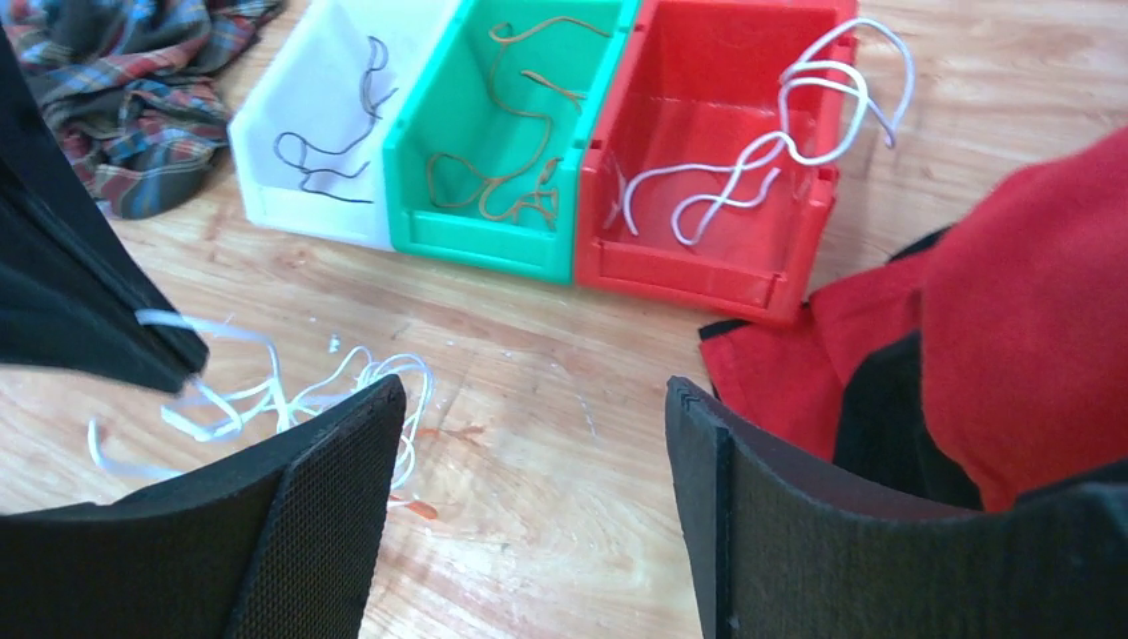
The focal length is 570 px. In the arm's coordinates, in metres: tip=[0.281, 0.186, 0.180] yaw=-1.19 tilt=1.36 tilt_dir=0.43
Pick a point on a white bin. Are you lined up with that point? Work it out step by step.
White bin: at (315, 196)
Where the gripper would land, going straight down: (610, 504)
Offset right in the picture ≈ -0.178 m
Offset up in the picture ≈ 0.187 m
Picture right, in the arm's axes = (cos(yaw), sin(yaw)) = (cos(-1.19), sin(-1.19)) = (0.372, -0.928)
Picture up, in the arm's axes = (-sin(yaw), cos(yaw)) = (0.928, 0.372)
Move = offset right * picture right + offset up * picture up = -0.178 * (0.372, -0.928) + 0.187 * (0.928, 0.372) = (0.107, 0.235) m
Goal = tip + move = (0.281, 0.186) + (0.107, 0.235) = (0.388, 0.421) m
Length of the move = sqrt(0.107^2 + 0.235^2) = 0.258 m
Lined up (within 0.02 m)? 0.258 >= 0.02, so no
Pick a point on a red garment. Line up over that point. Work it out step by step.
Red garment: at (1012, 296)
Where the gripper would land, going straight down: (610, 504)
Offset right in the picture ≈ 0.111 m
Offset up in the picture ≈ 0.011 m
Picture right, in the arm's axes = (cos(yaw), sin(yaw)) = (cos(-1.19), sin(-1.19)) = (0.372, -0.928)
Picture up, in the arm's axes = (-sin(yaw), cos(yaw)) = (0.928, 0.372)
Move = offset right * picture right + offset up * picture up = 0.111 * (0.372, -0.928) + 0.011 * (0.928, 0.372) = (0.052, -0.099) m
Goal = tip + move = (0.281, 0.186) + (0.052, -0.099) = (0.333, 0.087) m
Length of the move = sqrt(0.052^2 + (-0.099)^2) = 0.112 m
Lined up to begin with (within 0.02 m)? 0.112 >= 0.02, so no
